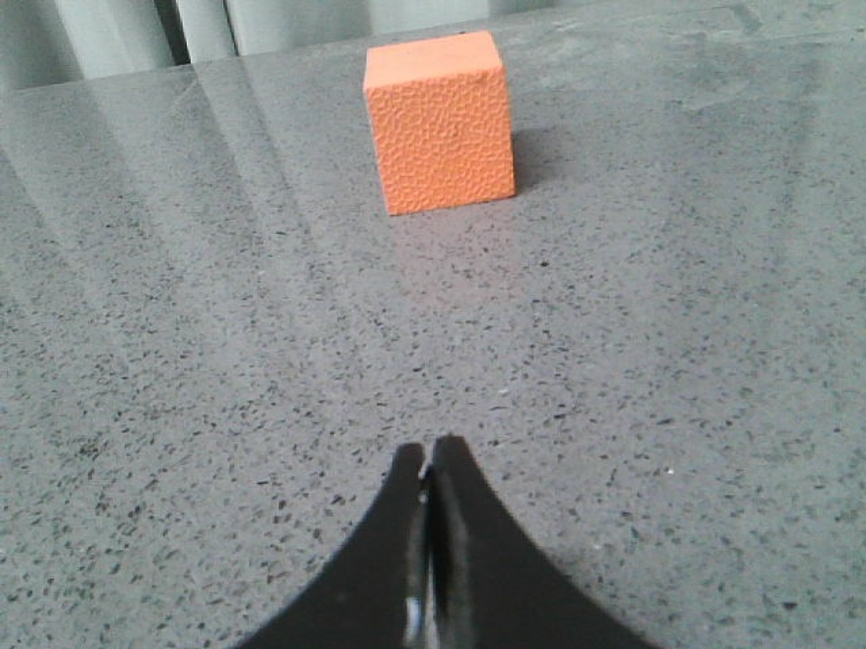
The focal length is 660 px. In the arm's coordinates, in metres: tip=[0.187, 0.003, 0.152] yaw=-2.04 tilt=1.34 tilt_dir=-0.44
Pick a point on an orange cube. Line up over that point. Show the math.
Orange cube: pixel (440, 122)
Where the gripper would land: (479, 640)
Gap right in the picture ≈ 0.002 m
Gap up in the picture ≈ 0.204 m
Picture right, in the arm's axes = (cos(yaw), sin(yaw)) = (cos(-2.04), sin(-2.04)) = (-0.452, -0.892)
Picture up, in the arm's axes = (-sin(yaw), cos(yaw)) = (0.892, -0.452)
Move = gap right * picture right + gap up * picture up = 0.002 * (-0.452, -0.892) + 0.204 * (0.892, -0.452) = (0.181, -0.094) m
New position = tip + move = (0.187, 0.003) + (0.181, -0.094) = (0.368, -0.091) m
Length of the move = sqrt(0.181^2 + (-0.094)^2) = 0.204 m
Lined up to begin with (within 0.02 m)? 0.204 >= 0.02, so no
